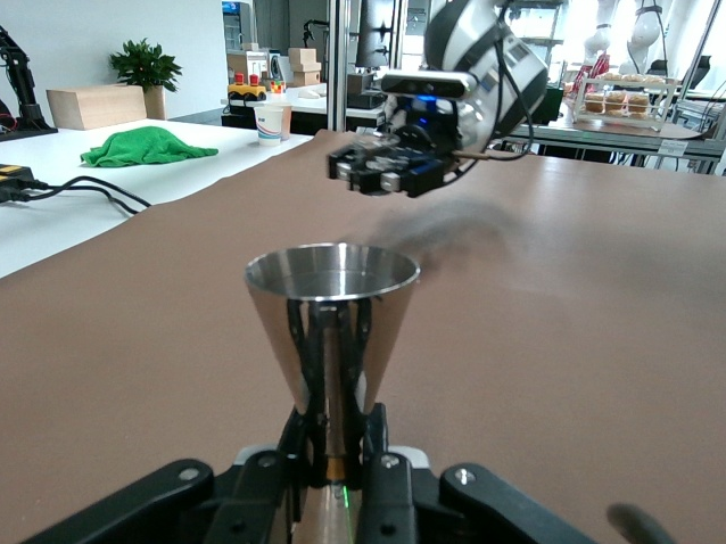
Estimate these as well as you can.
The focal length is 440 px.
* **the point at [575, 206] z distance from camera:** 73.3 cm
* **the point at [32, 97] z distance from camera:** 105.6 cm
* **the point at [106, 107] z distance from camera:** 119.6 cm
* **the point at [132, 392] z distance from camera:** 29.9 cm
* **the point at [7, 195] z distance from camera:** 63.2 cm
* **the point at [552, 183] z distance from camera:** 85.6 cm
